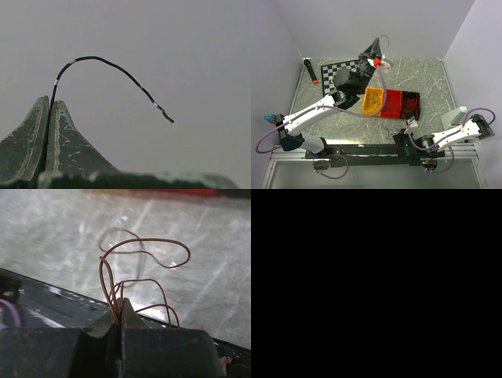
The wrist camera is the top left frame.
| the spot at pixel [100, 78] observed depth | 63 centimeters |
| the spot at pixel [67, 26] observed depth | 58 centimeters |
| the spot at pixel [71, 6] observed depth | 57 centimeters |
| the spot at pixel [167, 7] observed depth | 63 centimeters |
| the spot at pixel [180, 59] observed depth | 67 centimeters |
